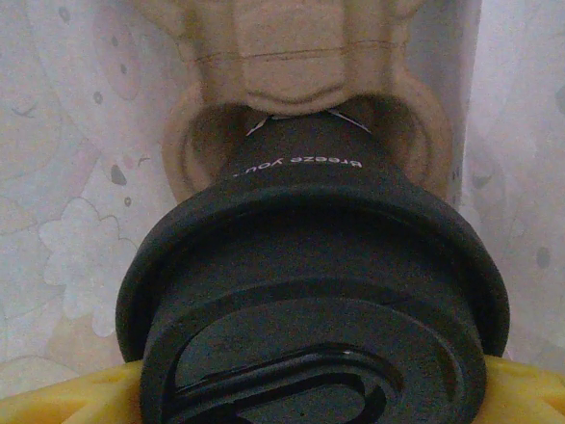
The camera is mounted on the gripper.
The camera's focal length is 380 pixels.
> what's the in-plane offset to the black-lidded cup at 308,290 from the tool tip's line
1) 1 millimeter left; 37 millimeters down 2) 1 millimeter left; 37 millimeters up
2
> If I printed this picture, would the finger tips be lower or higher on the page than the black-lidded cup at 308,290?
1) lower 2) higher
1
